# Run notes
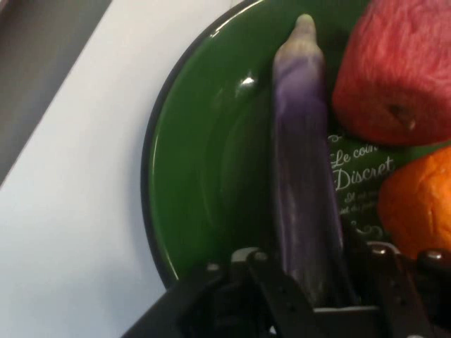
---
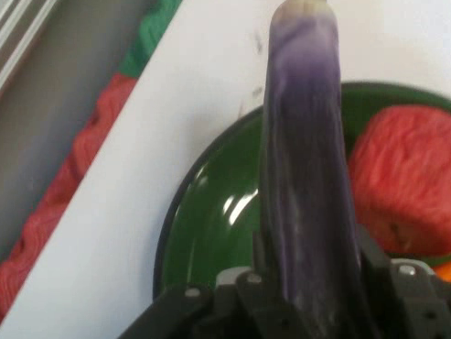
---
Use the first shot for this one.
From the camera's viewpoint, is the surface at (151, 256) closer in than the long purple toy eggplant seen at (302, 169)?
no

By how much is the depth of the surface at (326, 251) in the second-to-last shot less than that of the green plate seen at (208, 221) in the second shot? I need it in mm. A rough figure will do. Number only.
148

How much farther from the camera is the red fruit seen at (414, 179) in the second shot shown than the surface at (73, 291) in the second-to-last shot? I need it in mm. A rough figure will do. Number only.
46

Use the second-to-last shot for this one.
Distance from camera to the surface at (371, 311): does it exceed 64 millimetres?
yes

